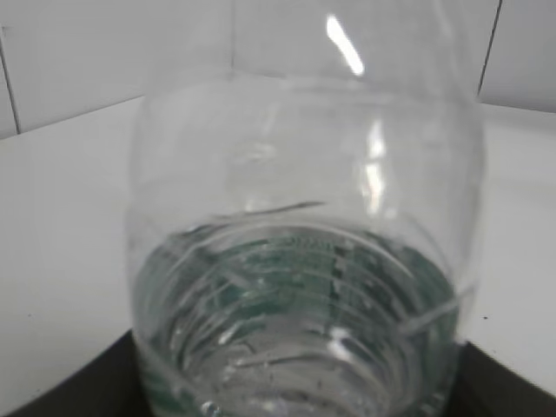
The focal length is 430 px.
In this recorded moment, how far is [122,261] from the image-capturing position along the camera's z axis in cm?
24.1

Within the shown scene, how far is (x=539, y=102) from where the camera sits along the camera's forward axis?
629 mm

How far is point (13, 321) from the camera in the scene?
0.196 meters

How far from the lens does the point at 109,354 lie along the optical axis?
85 millimetres

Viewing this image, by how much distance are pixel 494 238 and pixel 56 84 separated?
422 millimetres

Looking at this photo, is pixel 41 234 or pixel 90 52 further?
pixel 90 52

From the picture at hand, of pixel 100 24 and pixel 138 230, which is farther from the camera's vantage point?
pixel 100 24

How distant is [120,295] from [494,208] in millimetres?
264

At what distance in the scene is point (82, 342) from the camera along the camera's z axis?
18.8 centimetres

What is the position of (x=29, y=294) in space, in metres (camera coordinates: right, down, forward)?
(-0.123, 0.050, 0.214)

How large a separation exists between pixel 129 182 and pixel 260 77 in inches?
10.38

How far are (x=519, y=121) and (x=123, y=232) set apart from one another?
48.6 centimetres

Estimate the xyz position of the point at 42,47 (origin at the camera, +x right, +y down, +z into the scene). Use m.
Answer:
(-0.226, -0.141, 0.414)

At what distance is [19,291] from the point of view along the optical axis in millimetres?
215

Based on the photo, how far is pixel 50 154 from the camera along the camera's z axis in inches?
14.57

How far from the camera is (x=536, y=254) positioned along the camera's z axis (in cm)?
26.8

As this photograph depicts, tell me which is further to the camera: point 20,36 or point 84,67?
point 84,67

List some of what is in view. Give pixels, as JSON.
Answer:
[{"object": "bottle", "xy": [304, 261]}]
